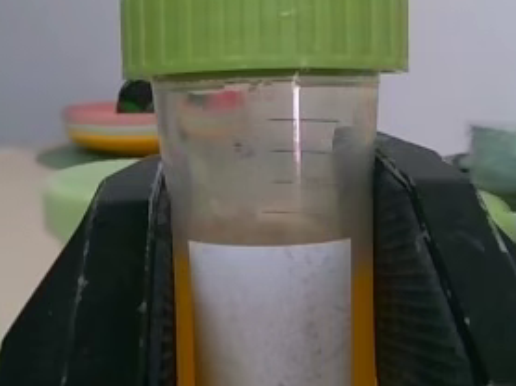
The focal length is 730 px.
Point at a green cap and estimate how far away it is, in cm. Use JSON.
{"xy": [249, 12], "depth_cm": 7.2}
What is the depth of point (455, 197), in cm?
7.6
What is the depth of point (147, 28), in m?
0.079
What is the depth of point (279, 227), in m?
0.077
